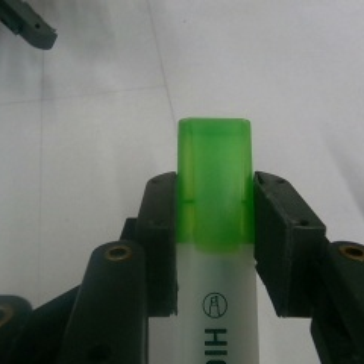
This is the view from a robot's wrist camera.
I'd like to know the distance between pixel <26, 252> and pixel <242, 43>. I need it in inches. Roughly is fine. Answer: 9 in.
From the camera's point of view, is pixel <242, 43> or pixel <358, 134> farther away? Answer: Pixel <242, 43>.
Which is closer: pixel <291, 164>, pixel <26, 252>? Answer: Pixel <26, 252>.
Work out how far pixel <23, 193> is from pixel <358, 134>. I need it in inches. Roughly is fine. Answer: 9 in.
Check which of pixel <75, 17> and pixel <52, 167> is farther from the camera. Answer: Pixel <75, 17>.
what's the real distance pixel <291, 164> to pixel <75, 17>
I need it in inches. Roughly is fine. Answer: 9 in.
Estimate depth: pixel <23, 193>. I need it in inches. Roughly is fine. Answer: 8 in.
